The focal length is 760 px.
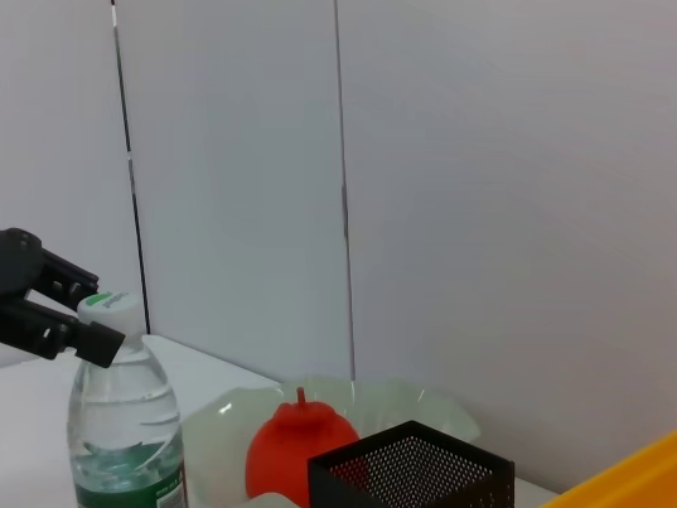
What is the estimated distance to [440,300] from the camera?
0.615m

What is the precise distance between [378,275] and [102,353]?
30.0 cm

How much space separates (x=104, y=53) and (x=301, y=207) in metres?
0.382

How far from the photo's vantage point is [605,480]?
0.316 metres

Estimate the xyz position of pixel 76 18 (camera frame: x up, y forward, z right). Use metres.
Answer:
(0.277, 0.915, -0.308)

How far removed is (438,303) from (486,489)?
283mm

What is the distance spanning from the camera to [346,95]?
0.657 metres

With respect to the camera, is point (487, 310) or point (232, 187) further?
point (232, 187)

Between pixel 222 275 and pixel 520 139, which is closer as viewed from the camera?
pixel 520 139

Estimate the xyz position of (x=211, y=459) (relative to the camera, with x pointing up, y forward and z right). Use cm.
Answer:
(-15.1, 56.4, -9.3)

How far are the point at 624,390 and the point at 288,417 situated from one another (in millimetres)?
229

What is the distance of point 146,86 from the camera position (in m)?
0.916

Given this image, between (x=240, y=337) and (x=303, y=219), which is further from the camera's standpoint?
(x=240, y=337)

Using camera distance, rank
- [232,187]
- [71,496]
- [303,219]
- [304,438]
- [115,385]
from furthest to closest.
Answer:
[232,187] → [303,219] → [71,496] → [304,438] → [115,385]

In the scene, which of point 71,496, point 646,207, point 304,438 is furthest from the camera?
point 71,496

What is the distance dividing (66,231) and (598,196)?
673mm

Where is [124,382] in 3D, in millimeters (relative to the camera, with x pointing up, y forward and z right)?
(-72, 429, -119)

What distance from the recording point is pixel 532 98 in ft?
1.704

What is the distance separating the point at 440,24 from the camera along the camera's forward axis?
0.568 metres

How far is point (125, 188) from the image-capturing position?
0.983 metres

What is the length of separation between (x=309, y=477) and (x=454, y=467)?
0.077 meters

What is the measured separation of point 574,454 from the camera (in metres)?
0.543

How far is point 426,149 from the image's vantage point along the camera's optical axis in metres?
0.599
